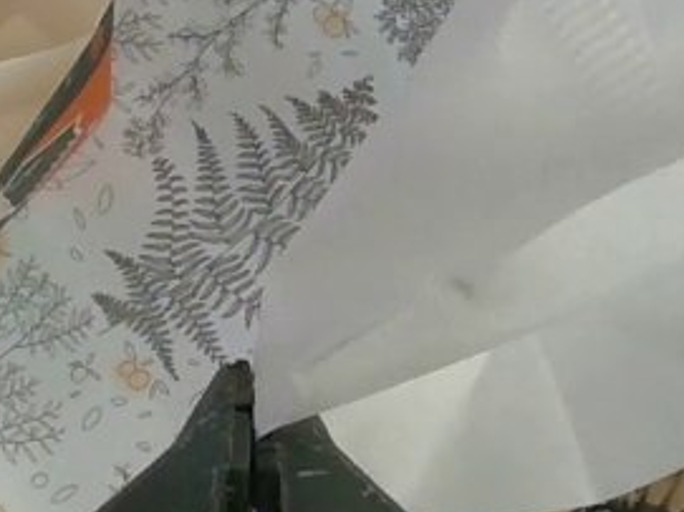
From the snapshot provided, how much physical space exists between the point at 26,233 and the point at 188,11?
11.9 cm

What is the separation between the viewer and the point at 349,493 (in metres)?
0.096

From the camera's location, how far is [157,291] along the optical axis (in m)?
0.410

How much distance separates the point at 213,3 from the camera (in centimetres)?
43.2

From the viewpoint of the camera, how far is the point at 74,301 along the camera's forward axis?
401 millimetres

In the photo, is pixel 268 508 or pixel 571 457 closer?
pixel 268 508

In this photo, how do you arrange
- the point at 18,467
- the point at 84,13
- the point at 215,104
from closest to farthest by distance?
the point at 84,13
the point at 18,467
the point at 215,104

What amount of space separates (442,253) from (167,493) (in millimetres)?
45

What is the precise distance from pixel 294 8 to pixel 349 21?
0.026 meters

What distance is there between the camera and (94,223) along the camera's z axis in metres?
0.407

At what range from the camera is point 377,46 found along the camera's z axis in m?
0.448

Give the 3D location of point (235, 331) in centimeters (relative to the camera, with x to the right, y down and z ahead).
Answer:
(-4.5, 3.2, 41.5)

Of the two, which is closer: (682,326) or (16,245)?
(682,326)

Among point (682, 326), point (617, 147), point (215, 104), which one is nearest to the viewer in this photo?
point (617, 147)

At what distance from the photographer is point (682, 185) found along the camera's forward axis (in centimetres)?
11.8

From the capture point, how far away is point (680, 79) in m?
0.120

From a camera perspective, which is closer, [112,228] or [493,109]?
[493,109]

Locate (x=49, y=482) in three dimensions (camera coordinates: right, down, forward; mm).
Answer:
(-118, 91, 389)

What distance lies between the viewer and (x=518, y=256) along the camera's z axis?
116 mm

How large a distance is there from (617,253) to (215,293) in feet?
1.014

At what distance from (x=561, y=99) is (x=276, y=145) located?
31.6 cm

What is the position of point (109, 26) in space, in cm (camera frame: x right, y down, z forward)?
(-7.3, -7.2, 30.4)
